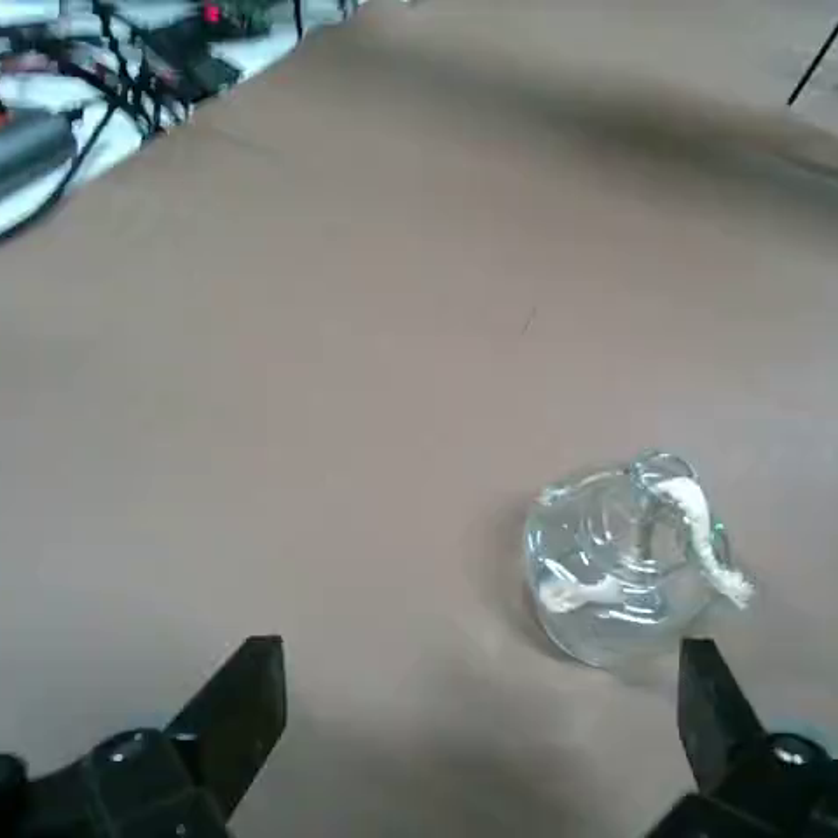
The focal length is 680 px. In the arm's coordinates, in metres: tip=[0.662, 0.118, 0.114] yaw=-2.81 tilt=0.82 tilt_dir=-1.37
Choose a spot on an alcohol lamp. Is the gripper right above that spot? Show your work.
Alcohol lamp: at (629, 563)
Going straight down, the gripper lands at: (461, 761)
Offset right in the picture ≈ 0.055 m
Offset up in the picture ≈ 0.057 m
Picture right, in the arm's axes = (cos(yaw), sin(yaw)) = (cos(-2.81), sin(-2.81)) = (-0.946, -0.326)
Picture up, in the arm's axes = (-sin(yaw), cos(yaw)) = (0.326, -0.946)
Move = offset right × picture right + offset up × picture up = 0.055 × (-0.946, -0.326) + 0.057 × (0.326, -0.946) = (-0.033, -0.072) m
Goal = tip + move = (0.662, 0.118) + (-0.033, -0.072) = (0.629, 0.046) m
Length of the move = √((-0.033)² + (-0.072)²) = 0.079 m
Lined up (within 0.02 m)? 0.079 ≥ 0.02, so no
